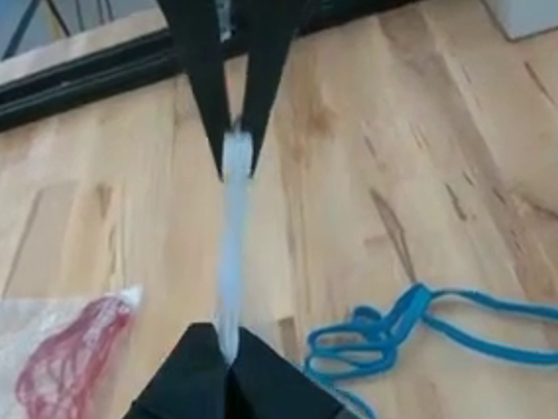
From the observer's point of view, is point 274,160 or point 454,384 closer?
point 454,384

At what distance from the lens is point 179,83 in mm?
612

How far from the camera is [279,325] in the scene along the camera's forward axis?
1.216 feet

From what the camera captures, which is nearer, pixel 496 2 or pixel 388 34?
pixel 496 2

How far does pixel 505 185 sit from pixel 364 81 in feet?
0.54

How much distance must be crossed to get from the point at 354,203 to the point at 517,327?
0.13 meters

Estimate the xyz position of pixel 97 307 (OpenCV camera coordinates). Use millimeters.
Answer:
(-123, 66, 415)

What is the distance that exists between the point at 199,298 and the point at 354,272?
9.7 centimetres

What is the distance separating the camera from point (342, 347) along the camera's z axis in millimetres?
346

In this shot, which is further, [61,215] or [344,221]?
[61,215]

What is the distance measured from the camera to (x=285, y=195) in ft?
1.49

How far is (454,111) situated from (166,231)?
218 millimetres

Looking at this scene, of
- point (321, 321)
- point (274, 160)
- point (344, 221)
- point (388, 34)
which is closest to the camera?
point (321, 321)

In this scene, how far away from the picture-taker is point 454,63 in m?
0.51

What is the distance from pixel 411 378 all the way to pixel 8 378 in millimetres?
248

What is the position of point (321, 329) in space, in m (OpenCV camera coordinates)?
(0.022, 0.066, 0.357)

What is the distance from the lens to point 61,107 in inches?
25.06

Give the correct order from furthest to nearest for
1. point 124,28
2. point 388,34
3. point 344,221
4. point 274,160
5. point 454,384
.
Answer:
point 124,28
point 388,34
point 274,160
point 344,221
point 454,384

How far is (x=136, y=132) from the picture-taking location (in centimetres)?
56.9

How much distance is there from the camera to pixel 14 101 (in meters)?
0.66

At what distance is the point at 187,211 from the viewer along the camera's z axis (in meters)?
0.47

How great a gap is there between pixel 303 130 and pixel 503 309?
0.708 feet

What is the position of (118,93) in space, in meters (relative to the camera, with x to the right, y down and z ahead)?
(-0.161, -0.117, 0.630)
